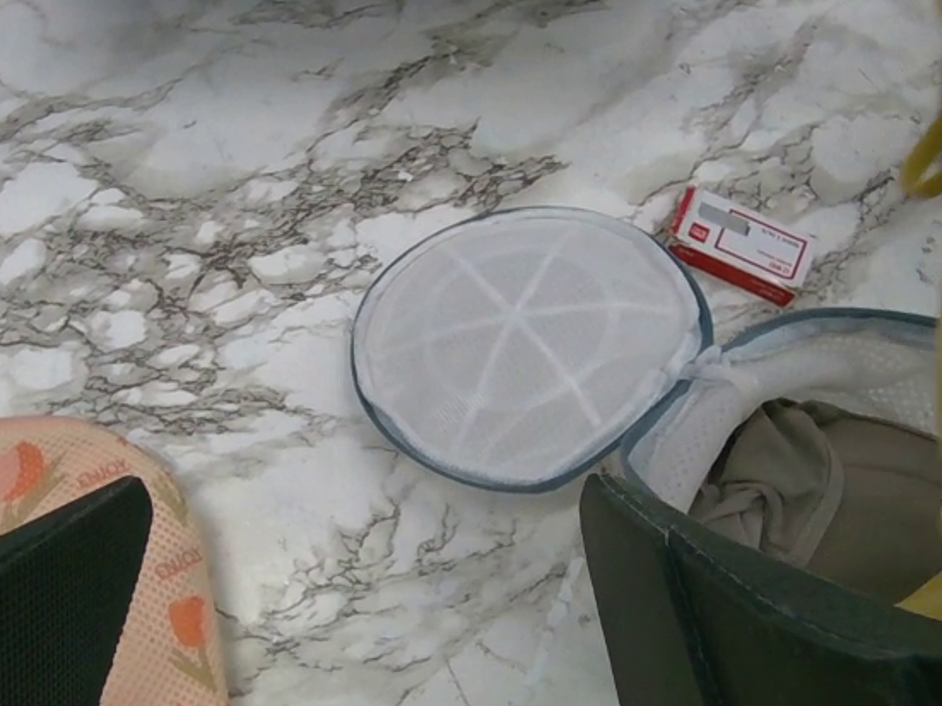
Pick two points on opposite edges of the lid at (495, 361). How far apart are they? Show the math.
Actual span ~ 15.3 cm
Edge pixels: (406, 451), (631, 226)
Span in the image = sqrt((631 - 406)**2 + (451 - 226)**2) = 318 px
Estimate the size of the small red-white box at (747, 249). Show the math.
Actual span ~ 7.2 cm
Edge pixels: (674, 218), (806, 275)
Span in the image = sqrt((806 - 674)**2 + (275 - 218)**2) = 144 px
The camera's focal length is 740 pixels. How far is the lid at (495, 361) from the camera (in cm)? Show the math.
Depth = focal length * actual span / span in the image = 740 * 15.3 / 318 = 35.6 cm
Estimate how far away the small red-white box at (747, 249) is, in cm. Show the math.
Depth = focal length * actual span / span in the image = 740 * 7.2 / 144 = 37.0 cm
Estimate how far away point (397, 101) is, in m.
0.428
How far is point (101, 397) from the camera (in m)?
0.368
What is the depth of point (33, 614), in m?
0.102
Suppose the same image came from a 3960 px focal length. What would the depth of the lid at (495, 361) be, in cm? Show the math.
Depth = focal length * actual span / span in the image = 3960 * 15.3 / 318 = 190.5 cm
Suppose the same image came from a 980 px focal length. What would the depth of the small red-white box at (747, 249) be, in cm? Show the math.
Depth = focal length * actual span / span in the image = 980 * 7.2 / 144 = 49.0 cm
